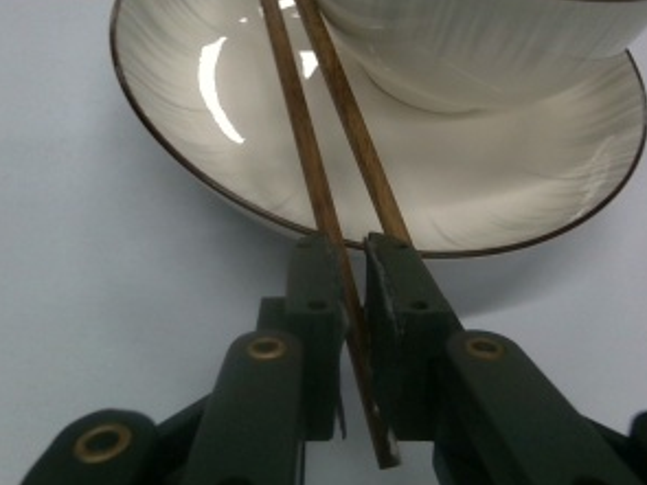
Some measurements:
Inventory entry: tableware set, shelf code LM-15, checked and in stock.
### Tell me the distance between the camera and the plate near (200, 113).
around 16.2 centimetres

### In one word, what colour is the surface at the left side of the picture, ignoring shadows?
White

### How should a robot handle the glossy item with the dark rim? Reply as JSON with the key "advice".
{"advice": "Hold it gently and keep it level, since it may chip or break if knocked or dropped."}

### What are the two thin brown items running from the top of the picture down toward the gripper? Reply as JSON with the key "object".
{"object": "chopsticks"}

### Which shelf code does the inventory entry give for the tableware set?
The shelf code given is LM-15.

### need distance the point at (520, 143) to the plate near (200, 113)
around 11.6 centimetres

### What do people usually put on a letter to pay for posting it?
A postage stamp

